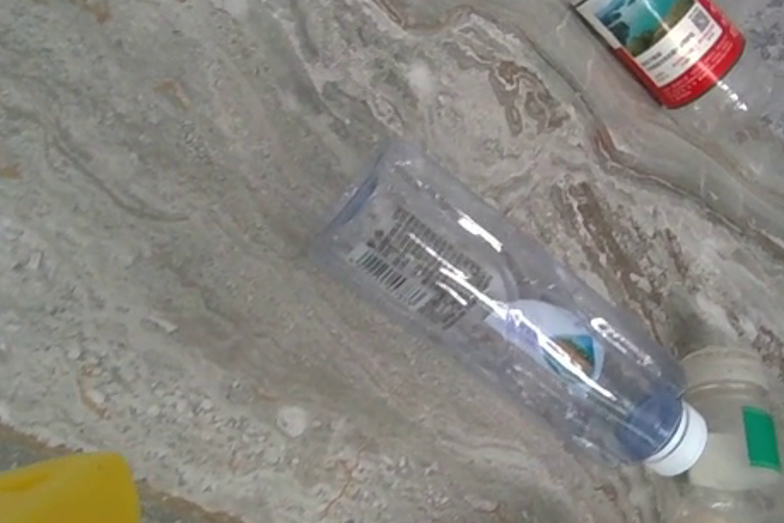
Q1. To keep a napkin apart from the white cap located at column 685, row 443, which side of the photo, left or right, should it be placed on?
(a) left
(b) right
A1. a

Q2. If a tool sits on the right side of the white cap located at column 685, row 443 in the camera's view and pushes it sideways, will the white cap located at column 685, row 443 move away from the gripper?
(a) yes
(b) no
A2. b

